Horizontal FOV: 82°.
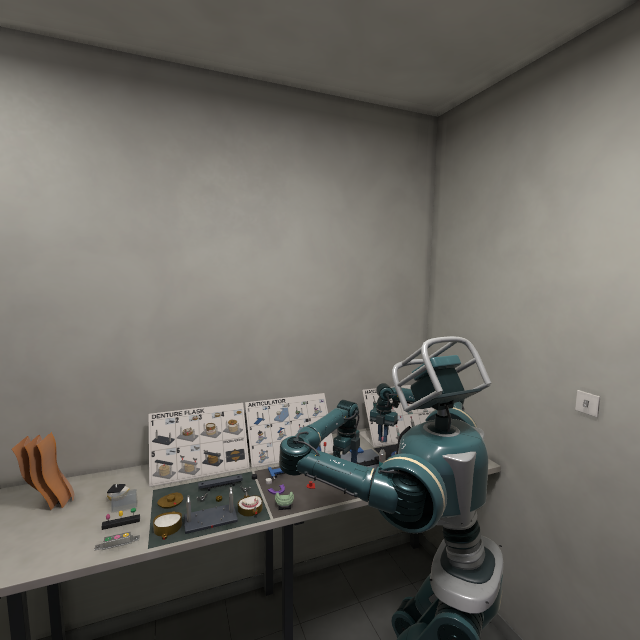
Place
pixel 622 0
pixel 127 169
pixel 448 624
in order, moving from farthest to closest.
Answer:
pixel 127 169
pixel 622 0
pixel 448 624

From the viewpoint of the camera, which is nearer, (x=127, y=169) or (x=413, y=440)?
(x=413, y=440)

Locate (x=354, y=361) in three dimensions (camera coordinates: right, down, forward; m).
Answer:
(0.194, 0.234, 2.067)

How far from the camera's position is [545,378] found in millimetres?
1525

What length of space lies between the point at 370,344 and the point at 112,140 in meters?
1.55

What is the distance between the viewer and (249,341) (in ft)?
6.01

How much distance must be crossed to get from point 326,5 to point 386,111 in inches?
31.75

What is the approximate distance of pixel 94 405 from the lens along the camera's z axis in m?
1.61

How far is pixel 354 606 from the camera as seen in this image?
1.91 m

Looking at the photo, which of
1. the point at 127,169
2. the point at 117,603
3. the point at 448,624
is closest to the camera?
the point at 448,624

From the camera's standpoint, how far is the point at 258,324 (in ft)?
6.03

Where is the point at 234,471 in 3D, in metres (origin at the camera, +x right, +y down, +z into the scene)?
(-0.388, 0.688, 1.668)

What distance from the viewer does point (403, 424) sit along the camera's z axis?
200.8 centimetres

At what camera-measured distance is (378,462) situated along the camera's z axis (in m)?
1.75

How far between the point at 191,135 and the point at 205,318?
816mm

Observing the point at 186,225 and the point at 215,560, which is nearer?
the point at 186,225

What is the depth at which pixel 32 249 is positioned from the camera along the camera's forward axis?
1.46m

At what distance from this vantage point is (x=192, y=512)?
1.36 meters

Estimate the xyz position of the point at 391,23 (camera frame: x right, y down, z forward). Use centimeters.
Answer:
(25.4, -105.1, 130.2)

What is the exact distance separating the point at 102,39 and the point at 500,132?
170.2 cm

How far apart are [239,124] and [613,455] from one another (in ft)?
6.58

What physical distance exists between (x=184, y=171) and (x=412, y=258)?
4.187 ft

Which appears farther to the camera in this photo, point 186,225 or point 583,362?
point 186,225
